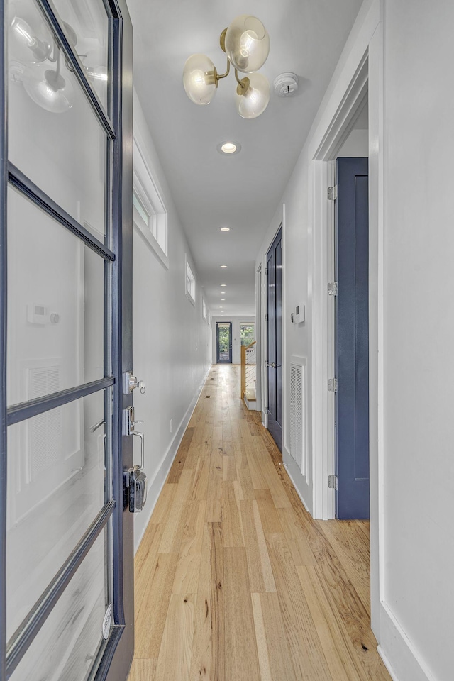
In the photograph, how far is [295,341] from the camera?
2.68m

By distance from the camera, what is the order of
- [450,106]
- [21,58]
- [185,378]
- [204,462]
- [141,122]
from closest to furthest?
[21,58] → [450,106] → [141,122] → [204,462] → [185,378]

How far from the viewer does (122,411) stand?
3.17 feet

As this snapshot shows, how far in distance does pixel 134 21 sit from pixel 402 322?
1579 mm

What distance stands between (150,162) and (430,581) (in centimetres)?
244

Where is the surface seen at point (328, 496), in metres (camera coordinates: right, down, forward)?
(0.61, 0.94, 2.10)

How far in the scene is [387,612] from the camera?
1141mm

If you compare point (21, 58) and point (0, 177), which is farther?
point (21, 58)

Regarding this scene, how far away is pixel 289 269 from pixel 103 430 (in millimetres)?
2309

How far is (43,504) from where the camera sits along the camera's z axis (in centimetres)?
67

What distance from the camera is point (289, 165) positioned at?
8.86ft

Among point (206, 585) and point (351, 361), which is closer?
point (206, 585)

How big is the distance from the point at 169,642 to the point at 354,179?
7.86 ft

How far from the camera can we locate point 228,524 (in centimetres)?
204

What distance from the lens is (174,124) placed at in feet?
7.00

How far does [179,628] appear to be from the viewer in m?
1.29

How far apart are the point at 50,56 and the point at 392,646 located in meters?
1.78

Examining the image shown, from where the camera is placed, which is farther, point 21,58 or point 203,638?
point 203,638

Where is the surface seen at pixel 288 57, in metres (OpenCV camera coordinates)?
(0.28, -1.31, 1.62)

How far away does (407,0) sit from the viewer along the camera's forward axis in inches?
40.5

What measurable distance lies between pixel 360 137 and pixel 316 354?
1.31 m

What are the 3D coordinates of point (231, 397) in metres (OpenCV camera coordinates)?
(0.09, 1.14, 7.00)

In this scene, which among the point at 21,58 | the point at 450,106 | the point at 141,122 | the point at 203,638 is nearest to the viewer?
the point at 21,58
